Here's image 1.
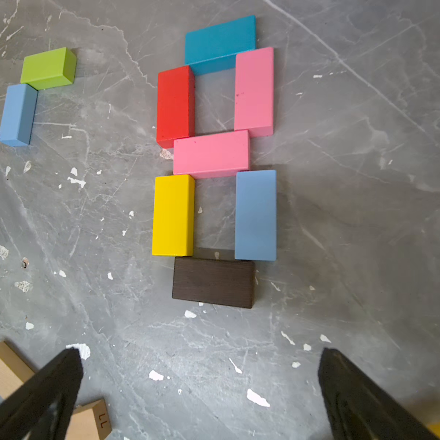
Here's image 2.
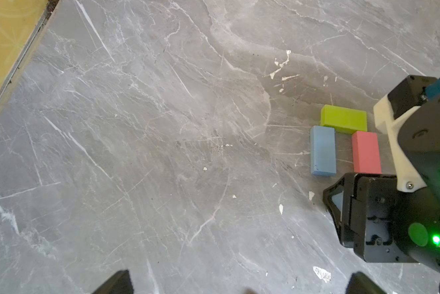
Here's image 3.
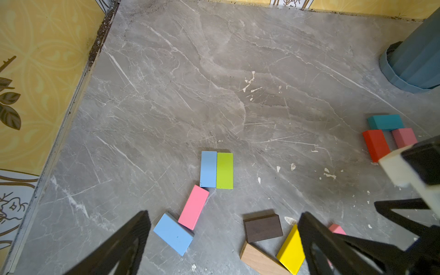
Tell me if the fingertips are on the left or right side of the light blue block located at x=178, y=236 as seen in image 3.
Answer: right
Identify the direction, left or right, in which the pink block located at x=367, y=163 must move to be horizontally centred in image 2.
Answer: left
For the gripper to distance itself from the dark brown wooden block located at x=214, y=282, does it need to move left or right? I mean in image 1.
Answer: left
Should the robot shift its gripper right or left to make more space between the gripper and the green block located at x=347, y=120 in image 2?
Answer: left
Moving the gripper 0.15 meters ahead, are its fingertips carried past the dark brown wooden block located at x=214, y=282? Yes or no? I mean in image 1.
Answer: yes
